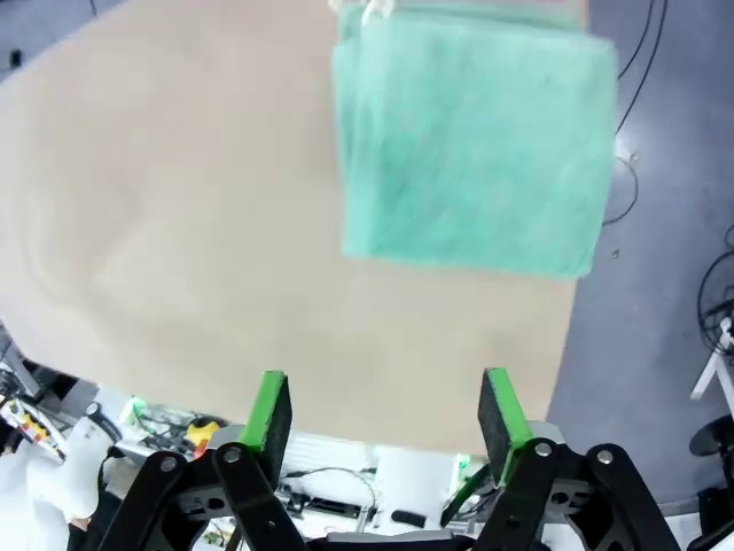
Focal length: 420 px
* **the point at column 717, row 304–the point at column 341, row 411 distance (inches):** 58
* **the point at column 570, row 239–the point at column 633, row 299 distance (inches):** 49
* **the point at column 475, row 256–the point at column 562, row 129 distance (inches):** 5
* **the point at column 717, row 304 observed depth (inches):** 46
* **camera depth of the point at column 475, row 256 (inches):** 13
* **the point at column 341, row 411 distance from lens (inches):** 21
